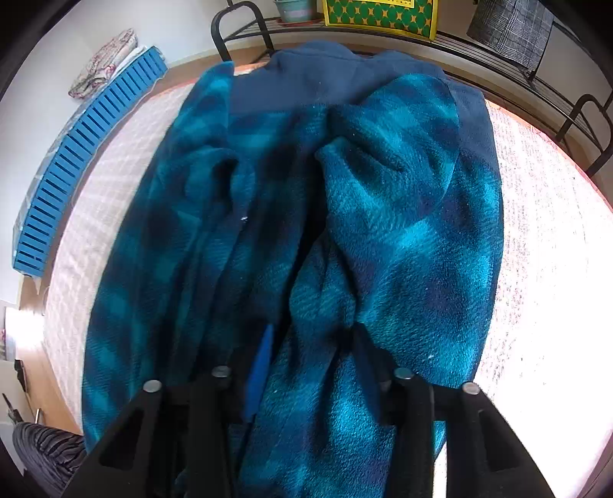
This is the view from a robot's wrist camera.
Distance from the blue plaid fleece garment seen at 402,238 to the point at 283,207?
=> 75 mm.
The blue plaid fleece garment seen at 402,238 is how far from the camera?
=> 122 mm.
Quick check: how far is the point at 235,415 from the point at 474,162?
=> 195 mm.
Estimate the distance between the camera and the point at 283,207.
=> 147 mm.
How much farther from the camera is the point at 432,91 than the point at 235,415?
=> 90 mm.
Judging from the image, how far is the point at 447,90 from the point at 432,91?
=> 22 mm.
